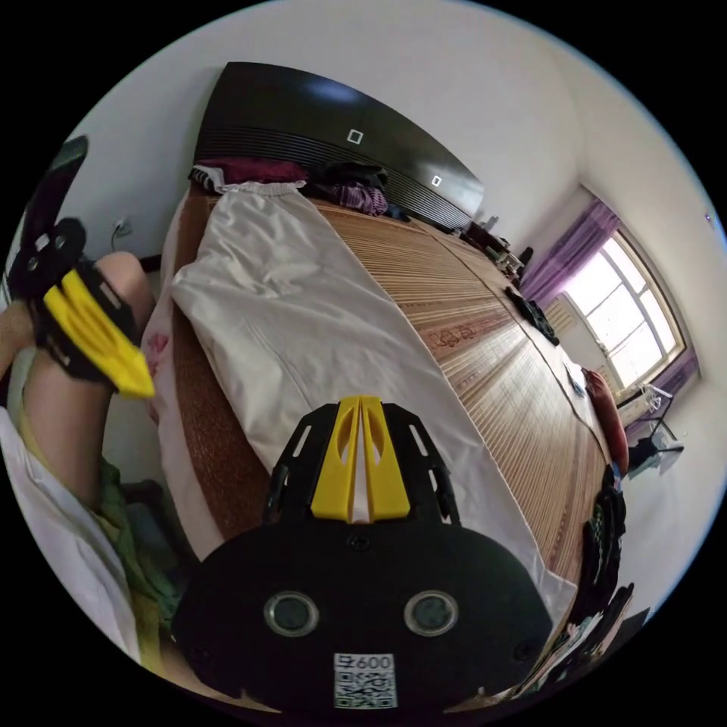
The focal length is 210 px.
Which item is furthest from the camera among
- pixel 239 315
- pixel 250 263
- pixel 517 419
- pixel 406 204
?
pixel 406 204

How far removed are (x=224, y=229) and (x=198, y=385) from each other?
15.20 inches

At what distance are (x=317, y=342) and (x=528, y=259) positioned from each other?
5343 millimetres

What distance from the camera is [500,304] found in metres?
0.938

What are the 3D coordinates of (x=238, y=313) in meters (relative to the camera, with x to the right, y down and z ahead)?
(-0.179, -0.089, 0.285)

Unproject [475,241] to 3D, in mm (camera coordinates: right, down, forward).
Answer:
(1456, -1650, 2171)

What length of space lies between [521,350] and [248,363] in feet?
3.098

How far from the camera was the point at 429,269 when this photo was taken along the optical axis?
0.746m

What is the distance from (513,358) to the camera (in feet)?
2.153

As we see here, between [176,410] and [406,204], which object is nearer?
[176,410]

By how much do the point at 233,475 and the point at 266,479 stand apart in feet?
0.122

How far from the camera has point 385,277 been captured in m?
0.565

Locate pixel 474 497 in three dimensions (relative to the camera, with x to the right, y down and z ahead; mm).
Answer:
(183, 195, 282)

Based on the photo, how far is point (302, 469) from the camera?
0.072m

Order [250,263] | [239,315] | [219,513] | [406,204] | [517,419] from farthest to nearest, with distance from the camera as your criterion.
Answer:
[406,204]
[517,419]
[250,263]
[239,315]
[219,513]

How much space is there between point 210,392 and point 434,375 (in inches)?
13.70

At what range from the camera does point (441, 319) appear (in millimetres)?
563

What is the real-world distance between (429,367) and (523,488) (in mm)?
359

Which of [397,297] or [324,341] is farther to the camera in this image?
[397,297]

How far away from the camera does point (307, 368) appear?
0.958 feet

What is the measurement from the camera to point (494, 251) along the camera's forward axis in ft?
6.848

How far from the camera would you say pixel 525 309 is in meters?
1.124

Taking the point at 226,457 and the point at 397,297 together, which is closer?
the point at 226,457
